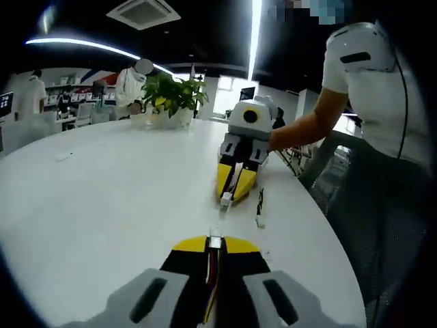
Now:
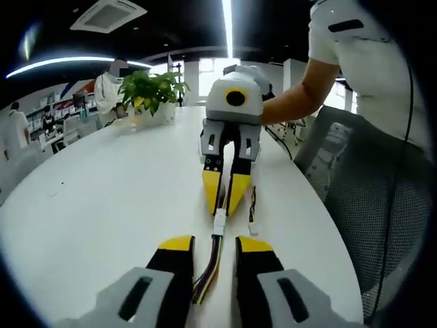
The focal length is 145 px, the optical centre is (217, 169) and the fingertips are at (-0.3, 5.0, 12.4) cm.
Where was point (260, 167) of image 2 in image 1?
[267, 175]
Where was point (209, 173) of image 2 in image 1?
[223, 166]
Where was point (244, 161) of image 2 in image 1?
[253, 163]
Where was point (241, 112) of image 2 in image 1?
[254, 128]
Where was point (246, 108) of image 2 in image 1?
[258, 125]
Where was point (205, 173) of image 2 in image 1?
[220, 165]
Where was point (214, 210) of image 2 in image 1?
[221, 193]
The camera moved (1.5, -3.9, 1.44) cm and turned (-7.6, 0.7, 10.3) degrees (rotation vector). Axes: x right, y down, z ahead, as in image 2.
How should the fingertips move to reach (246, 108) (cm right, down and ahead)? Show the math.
In image 1: (258, 125)
Lens distortion: too large to triangulate
Depth ≈ 16.8 cm
Right of the camera ≈ 3.6 cm
Down from the camera ≈ -7.7 cm
Offset = (right, down, depth) - fingertips = (3.6, -7.7, 16.8) - (-0.3, 5.0, 12.4) = (3.9, -12.7, 4.4) cm
Between the fingers? no
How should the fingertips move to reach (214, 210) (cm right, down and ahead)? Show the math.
In image 1: (221, 193)
Lens distortion: small
Corrected for the turn = (221, 193) rotated by (7.6, -0.7, -10.3) degrees = (222, 173)
Parallax in y = 173 - 210 = -37 px
Pixels from centre = 173 - 169 = 4 px
Depth = (focal length * move down - pixels from centre * move ahead) / parallax = (145 * (-3.9) - 4 * 1.44) / (-37) = (-565.5 - 5.76) / (-37) = -571.26 / (-37) = 15.4 cm
Right of the camera ≈ -0.3 cm
Down from the camera ≈ 4.6 cm
Offset = (right, down, depth) - fingertips = (-0.3, 4.6, 15.4) - (-0.3, 5.0, 12.4) = (0.0, -0.4, 3.0) cm
Between the fingers? no
